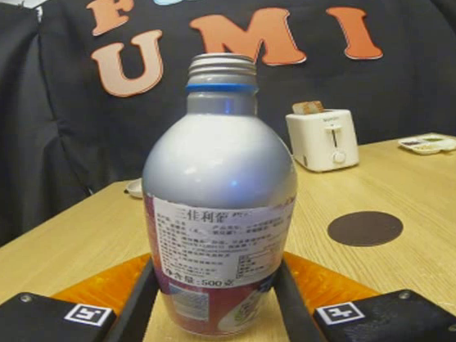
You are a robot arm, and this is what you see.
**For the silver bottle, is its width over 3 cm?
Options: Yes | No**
Yes

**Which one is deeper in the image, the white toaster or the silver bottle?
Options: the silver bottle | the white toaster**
the white toaster

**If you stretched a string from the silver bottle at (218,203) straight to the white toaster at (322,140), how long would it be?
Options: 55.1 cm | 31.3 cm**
55.1 cm

